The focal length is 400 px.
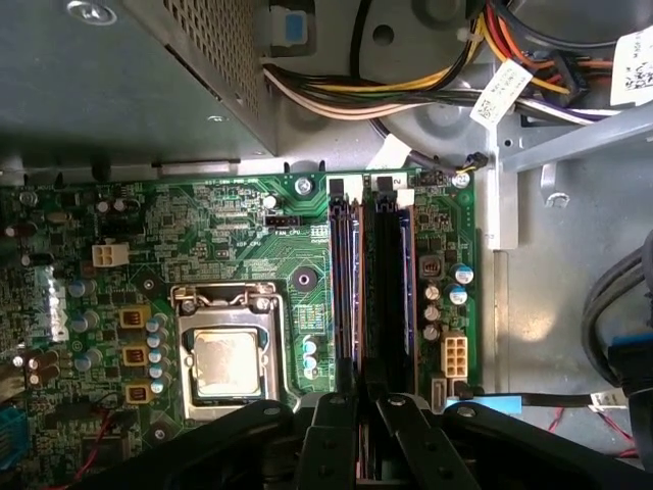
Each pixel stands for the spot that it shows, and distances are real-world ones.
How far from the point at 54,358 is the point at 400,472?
187 mm

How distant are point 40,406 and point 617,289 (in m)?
0.290

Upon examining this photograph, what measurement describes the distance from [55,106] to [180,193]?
0.089m

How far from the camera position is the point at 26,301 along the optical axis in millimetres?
197

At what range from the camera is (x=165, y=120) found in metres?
0.121

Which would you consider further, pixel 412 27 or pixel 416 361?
pixel 412 27

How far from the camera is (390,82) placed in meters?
0.192

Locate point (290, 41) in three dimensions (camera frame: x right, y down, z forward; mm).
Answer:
(-18, -99, 192)

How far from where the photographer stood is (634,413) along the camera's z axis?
0.167 meters

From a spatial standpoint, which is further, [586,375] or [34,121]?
[586,375]

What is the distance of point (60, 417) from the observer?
199 millimetres

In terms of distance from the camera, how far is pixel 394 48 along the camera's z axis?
0.192 m

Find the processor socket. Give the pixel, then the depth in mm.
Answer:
(227, 352), 190 mm

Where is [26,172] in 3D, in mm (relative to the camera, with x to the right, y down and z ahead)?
(-149, -38, 197)

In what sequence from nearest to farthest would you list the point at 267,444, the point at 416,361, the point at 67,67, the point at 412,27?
the point at 67,67
the point at 267,444
the point at 416,361
the point at 412,27

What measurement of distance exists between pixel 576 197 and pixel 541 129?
1.66 inches

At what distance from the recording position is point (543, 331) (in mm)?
206

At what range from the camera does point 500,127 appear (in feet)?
0.612
